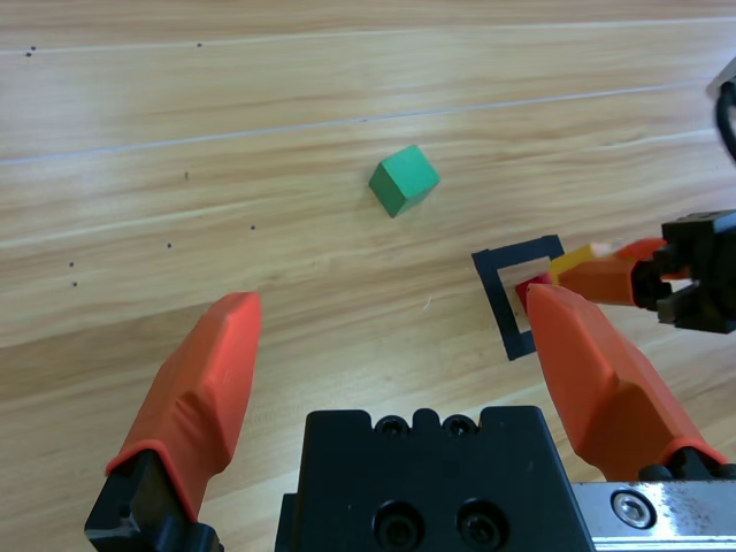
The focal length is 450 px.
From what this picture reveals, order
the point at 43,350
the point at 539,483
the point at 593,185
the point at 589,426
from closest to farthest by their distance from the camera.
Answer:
the point at 539,483, the point at 589,426, the point at 43,350, the point at 593,185

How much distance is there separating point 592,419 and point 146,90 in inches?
16.69

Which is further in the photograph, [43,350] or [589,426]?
[43,350]

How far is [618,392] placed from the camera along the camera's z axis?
0.310ft

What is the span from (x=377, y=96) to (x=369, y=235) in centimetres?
15.0

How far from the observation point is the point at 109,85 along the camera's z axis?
0.38 metres

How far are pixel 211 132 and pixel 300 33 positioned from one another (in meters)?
0.15

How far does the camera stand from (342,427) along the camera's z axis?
0.257ft

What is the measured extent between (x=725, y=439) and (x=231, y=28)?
62.3 centimetres

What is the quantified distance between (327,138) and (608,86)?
0.36 metres

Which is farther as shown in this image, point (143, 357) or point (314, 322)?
point (314, 322)

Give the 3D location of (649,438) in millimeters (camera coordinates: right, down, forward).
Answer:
(56, 31, 88)

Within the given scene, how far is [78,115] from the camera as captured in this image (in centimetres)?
36.8

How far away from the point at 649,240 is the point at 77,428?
1.334ft

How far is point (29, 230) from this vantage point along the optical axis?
1.096ft

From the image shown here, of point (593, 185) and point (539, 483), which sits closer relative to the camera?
point (539, 483)

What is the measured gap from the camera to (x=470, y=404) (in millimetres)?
383

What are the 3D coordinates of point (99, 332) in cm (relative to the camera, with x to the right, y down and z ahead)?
(-19.5, 3.9, 32.7)

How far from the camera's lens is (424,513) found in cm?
6.4

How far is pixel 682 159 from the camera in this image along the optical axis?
0.54 metres

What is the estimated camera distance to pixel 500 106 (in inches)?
19.09

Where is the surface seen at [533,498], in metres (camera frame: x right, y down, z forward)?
(0.024, 0.032, 0.066)

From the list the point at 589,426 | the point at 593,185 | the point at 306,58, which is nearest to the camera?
the point at 589,426
